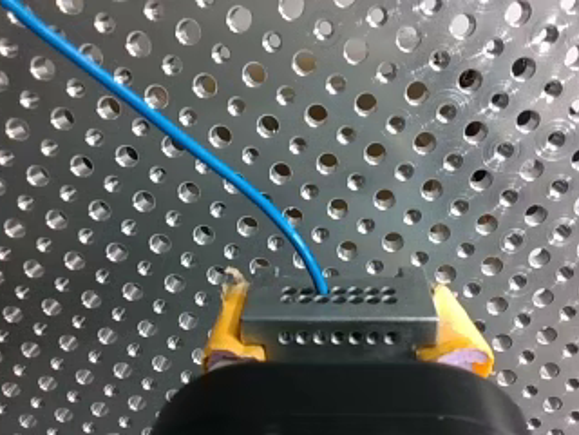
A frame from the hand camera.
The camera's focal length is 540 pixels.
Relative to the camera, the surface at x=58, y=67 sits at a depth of 22cm.
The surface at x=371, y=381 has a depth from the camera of 8cm.
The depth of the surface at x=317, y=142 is 22cm.
